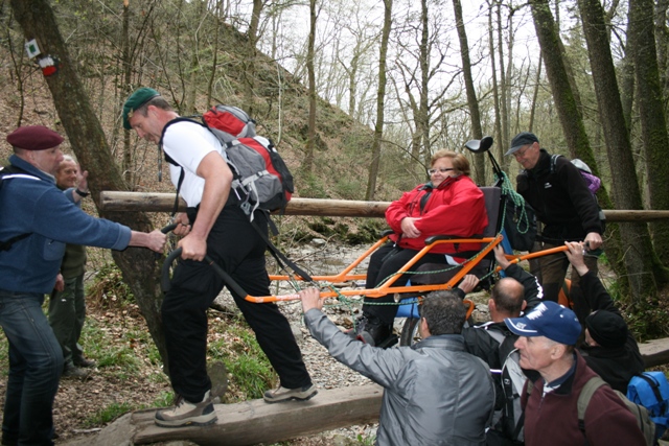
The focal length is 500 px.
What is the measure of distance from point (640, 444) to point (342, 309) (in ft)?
21.1

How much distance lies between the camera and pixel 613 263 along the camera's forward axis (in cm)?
815

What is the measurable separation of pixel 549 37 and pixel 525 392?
248 inches

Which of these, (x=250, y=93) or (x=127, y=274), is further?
(x=250, y=93)

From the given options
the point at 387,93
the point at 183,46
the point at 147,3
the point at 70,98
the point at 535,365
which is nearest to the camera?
the point at 535,365

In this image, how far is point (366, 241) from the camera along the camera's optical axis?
16.0 m

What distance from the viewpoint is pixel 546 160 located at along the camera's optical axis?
457cm

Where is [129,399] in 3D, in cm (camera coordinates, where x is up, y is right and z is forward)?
(-145, -169, 407)

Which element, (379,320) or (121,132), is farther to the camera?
(121,132)

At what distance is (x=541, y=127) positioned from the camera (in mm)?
27234

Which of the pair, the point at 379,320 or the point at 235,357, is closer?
the point at 379,320

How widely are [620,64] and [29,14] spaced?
13430mm

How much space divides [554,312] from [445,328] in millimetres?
535

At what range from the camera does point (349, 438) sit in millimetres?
4281

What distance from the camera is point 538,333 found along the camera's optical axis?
243cm

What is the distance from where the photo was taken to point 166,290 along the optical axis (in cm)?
291

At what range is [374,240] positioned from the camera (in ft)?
54.1

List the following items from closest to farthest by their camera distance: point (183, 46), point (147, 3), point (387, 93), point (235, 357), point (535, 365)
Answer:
point (535, 365) → point (235, 357) → point (147, 3) → point (183, 46) → point (387, 93)

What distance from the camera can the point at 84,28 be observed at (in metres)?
8.98

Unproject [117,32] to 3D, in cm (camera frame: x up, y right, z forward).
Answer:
(367, -418, 958)

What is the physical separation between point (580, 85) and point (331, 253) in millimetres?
12400

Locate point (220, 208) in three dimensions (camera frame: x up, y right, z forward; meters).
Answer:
(0.08, -0.61, 2.65)

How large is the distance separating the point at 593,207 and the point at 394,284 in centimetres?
195
